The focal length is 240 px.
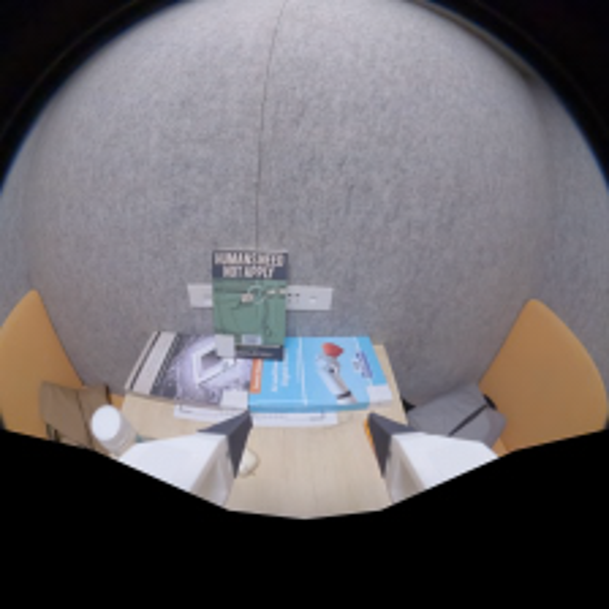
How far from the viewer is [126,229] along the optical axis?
36.3cm

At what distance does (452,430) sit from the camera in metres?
0.448

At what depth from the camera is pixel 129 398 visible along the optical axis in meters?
0.345

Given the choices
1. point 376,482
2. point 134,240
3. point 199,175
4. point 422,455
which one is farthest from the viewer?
point 134,240

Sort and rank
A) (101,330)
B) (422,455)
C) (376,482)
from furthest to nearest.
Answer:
(101,330) → (376,482) → (422,455)

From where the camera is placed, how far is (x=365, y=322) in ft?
1.709

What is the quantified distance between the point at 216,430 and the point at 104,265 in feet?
1.760

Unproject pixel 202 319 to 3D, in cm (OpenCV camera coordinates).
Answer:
(-22.4, 2.9, 48.8)

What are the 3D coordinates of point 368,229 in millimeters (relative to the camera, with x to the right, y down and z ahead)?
(117, -141, 411)

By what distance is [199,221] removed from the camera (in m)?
0.381

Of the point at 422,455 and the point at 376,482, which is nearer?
the point at 422,455

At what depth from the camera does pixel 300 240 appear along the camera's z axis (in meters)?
0.416

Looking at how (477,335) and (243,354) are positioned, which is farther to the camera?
(477,335)

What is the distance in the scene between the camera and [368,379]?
43.0cm

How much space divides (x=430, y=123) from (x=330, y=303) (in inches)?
17.14

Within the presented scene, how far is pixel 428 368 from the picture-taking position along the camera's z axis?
0.635 metres

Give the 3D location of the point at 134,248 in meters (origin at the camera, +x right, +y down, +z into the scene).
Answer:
(-0.351, -0.119, 0.387)

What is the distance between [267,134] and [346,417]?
500 millimetres

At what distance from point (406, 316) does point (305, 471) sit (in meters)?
0.400

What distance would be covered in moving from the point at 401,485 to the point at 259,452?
11.96 inches

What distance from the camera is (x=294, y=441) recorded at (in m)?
0.335

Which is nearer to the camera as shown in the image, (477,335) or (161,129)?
(161,129)

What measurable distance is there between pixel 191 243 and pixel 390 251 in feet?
1.250
